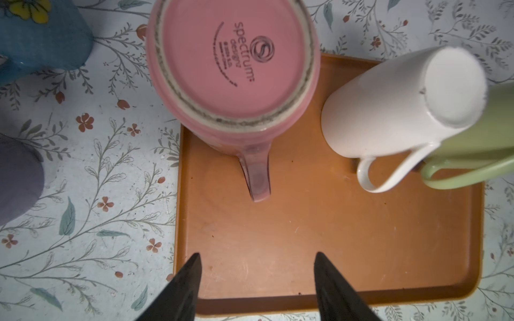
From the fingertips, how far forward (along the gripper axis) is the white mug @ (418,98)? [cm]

5.7

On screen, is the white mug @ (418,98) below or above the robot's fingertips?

above

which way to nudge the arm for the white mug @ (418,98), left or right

right

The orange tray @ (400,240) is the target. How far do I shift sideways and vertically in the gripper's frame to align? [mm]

right by 181, down by 98

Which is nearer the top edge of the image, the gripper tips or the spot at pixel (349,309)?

the gripper tips

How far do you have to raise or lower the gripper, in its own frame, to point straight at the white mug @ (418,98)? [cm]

up by 6.9

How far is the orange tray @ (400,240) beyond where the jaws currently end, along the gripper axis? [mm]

97

